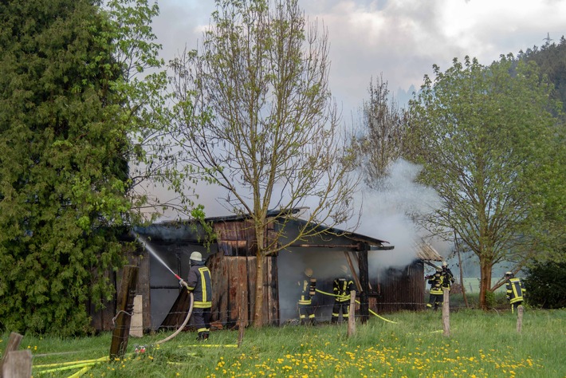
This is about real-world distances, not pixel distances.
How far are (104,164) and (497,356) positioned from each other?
9716mm

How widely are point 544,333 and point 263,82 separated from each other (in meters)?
8.80

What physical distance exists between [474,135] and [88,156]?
49.4ft

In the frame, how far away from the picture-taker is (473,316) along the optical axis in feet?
60.4

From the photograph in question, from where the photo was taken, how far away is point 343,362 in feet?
29.2

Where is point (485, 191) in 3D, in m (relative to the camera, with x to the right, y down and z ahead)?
(7.75, 0.11, 21.92)

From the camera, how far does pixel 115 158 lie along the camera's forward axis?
1440 cm

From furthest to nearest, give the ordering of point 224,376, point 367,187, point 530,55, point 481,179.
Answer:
point 530,55
point 367,187
point 481,179
point 224,376

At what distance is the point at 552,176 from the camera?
21297 millimetres

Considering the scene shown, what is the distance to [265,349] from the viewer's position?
9.57 metres

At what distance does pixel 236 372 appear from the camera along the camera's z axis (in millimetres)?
8039

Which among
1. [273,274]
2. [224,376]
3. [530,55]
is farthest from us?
[530,55]

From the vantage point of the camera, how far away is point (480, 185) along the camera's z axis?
22.2m

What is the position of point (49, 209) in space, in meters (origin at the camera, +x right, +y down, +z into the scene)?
(-5.31, 0.46, 12.97)

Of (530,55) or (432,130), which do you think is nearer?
(432,130)

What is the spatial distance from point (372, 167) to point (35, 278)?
22.4m

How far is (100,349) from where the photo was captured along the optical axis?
10.5m

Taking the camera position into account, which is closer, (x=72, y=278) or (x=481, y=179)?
(x=72, y=278)

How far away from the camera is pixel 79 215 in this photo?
13.0 meters

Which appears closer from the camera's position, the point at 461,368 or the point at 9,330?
the point at 461,368

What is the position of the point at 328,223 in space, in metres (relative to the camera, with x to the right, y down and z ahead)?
(1.59, 1.20, 19.78)

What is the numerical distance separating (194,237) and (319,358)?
7.73 metres

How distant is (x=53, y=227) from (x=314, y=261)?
1070 centimetres
